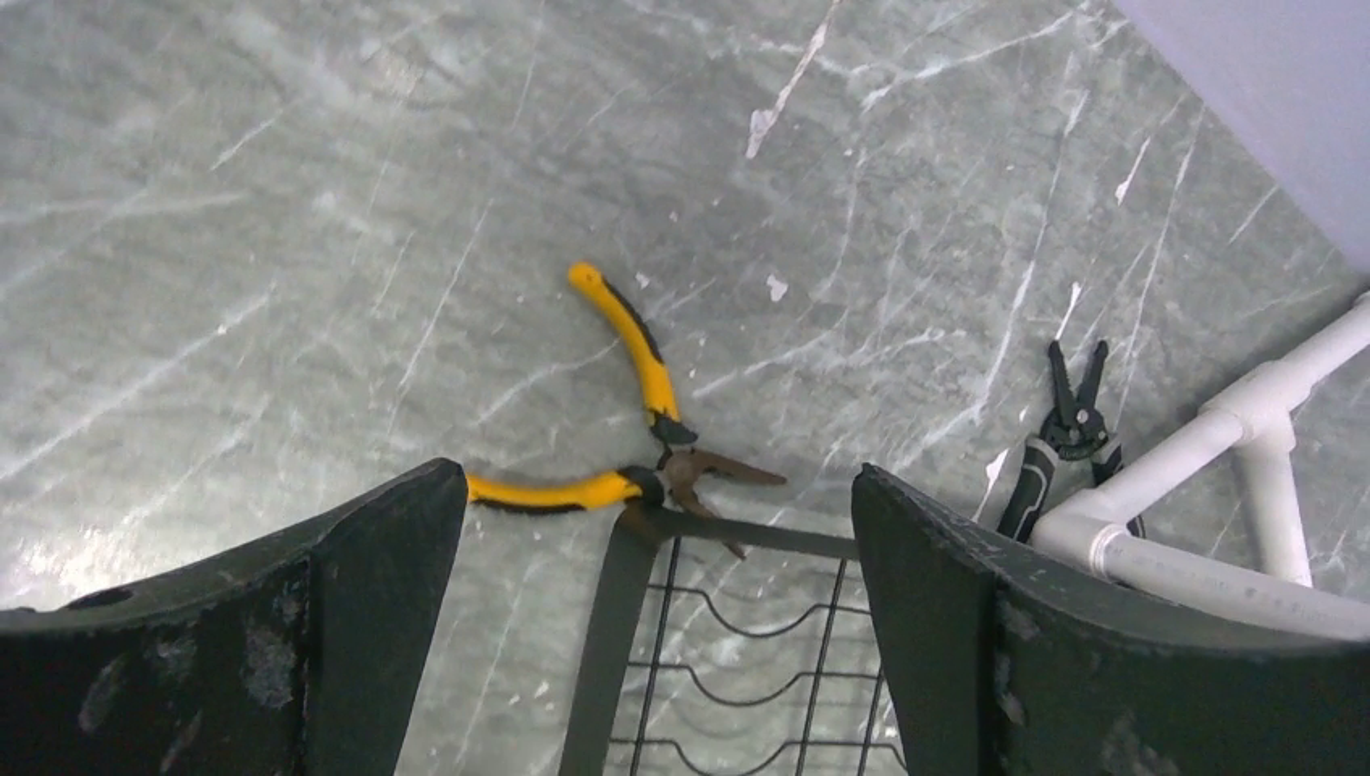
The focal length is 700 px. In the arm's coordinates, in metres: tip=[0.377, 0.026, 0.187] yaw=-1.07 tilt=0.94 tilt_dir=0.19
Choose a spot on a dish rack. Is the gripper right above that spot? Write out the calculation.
Dish rack: pixel (729, 686)
Going straight down, the gripper lands at: (522, 428)
Offset right in the picture ≈ 0.106 m
Offset up in the picture ≈ -0.134 m
Picture right, in the arm's axes = (cos(yaw), sin(yaw)) = (cos(-1.07), sin(-1.07)) = (0.480, -0.877)
Picture up, in the arm's axes = (-sin(yaw), cos(yaw)) = (0.877, 0.480)
Move = offset right × picture right + offset up × picture up = 0.106 × (0.480, -0.877) + (-0.134) × (0.877, 0.480) = (-0.067, -0.157) m
Goal = tip + move = (0.377, 0.026) + (-0.067, -0.157) = (0.310, -0.131) m
Distance to move = √((-0.067)² + (-0.157)²) = 0.171 m
Lined up (within 0.02 m)? 0.171 ≥ 0.02, so no
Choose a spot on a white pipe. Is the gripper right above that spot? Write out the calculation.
White pipe: pixel (1243, 597)
Going straight down, the gripper lands at: (522, 428)
Offset right in the picture ≈ 0.292 m
Offset up in the picture ≈ -0.072 m
Picture right, in the arm's axes = (cos(yaw), sin(yaw)) = (cos(-1.07), sin(-1.07)) = (0.480, -0.877)
Picture up, in the arm's axes = (-sin(yaw), cos(yaw)) = (0.877, 0.480)
Move = offset right × picture right + offset up × picture up = 0.292 × (0.480, -0.877) + (-0.072) × (0.877, 0.480) = (0.077, -0.291) m
Goal = tip + move = (0.377, 0.026) + (0.077, -0.291) = (0.454, -0.265) m
Distance to move = √(0.077² + (-0.291)²) = 0.301 m
Lined up (within 0.02 m)? 0.301 ≥ 0.02, so no
